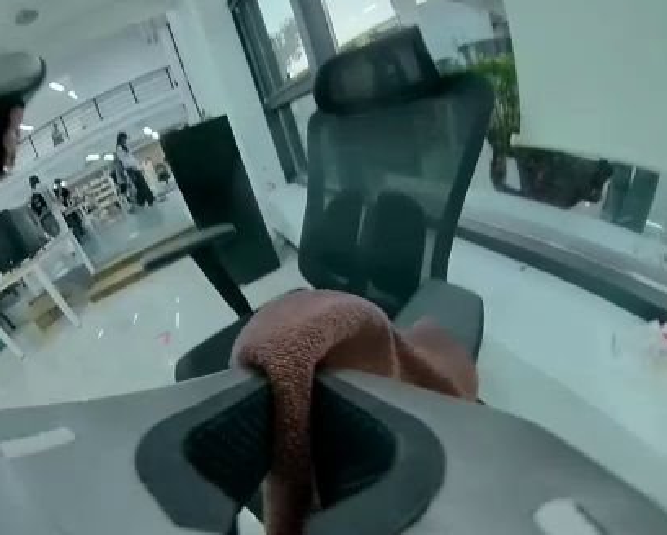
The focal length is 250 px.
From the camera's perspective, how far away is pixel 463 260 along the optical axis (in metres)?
0.750

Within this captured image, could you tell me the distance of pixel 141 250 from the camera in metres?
2.309

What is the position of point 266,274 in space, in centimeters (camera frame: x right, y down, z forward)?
(-46.8, 5.6, 168.5)

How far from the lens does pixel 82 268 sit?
2.347 m

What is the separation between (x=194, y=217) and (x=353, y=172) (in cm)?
106.0

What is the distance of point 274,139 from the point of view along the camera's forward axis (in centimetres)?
179.5

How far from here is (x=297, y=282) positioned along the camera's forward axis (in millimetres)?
1546

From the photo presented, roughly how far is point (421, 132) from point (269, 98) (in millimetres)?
1546

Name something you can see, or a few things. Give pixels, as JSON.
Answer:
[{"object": "reddish cloth", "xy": [335, 328]}]

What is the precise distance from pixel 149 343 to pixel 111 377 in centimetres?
33.8

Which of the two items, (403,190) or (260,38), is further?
(260,38)

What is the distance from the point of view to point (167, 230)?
2.570m

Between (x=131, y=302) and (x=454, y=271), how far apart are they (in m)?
2.474

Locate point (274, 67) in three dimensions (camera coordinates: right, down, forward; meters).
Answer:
(-0.371, -1.353, 1.321)

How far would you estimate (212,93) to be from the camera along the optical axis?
1.712 metres

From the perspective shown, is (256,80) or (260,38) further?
(256,80)

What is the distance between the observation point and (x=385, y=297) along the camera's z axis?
60.2cm
